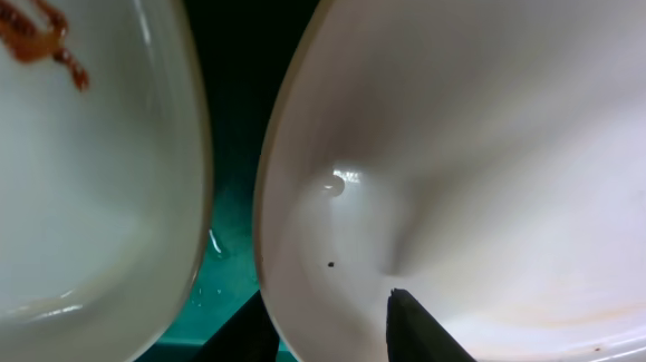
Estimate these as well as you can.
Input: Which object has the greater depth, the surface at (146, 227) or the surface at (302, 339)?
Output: surface at (302, 339)
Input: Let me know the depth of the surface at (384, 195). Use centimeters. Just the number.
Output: 9.0
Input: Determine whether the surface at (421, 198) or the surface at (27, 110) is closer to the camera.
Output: surface at (27, 110)
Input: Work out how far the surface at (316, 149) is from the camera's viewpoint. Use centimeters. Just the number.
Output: 8.0
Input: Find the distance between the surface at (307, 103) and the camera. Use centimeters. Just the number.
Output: 7.4
